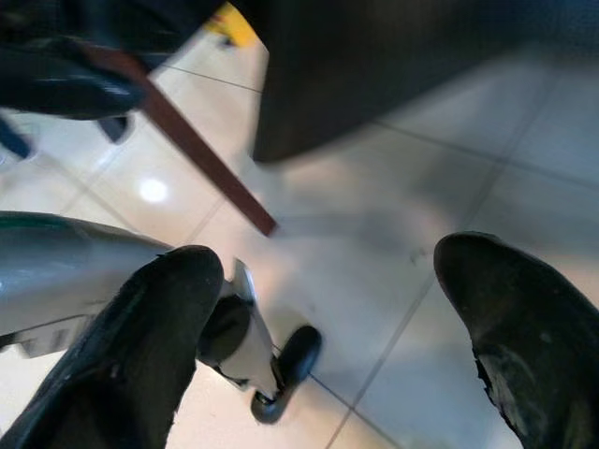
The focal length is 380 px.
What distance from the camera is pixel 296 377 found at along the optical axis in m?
0.669

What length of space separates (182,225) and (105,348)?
96.7 cm

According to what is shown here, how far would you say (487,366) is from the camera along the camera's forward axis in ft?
0.266

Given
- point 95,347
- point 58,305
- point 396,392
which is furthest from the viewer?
point 396,392

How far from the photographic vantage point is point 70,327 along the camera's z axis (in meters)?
0.263

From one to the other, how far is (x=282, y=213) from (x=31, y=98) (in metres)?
0.753

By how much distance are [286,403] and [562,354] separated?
68.5cm

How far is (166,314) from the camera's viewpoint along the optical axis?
7.3 centimetres

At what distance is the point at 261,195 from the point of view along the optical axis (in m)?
0.951

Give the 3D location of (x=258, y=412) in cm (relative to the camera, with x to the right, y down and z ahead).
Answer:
(-7.2, 33.4, 66.2)

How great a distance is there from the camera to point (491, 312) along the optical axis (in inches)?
3.16

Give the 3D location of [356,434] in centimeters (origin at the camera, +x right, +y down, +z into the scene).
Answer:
(8.9, 33.9, 60.0)

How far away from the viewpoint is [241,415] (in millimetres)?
710

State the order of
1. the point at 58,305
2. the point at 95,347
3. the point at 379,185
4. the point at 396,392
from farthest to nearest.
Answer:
the point at 379,185 → the point at 396,392 → the point at 58,305 → the point at 95,347

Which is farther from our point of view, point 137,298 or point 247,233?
point 247,233

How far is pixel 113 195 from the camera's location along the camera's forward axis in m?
1.203

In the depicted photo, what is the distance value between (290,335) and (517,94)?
29.61 inches

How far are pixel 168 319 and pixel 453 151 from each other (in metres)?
0.902

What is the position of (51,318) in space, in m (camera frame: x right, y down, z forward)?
(-0.163, 0.064, 0.247)

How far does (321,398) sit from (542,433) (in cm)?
67.0

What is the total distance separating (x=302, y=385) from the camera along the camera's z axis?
696mm

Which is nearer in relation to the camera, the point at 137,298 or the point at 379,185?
the point at 137,298
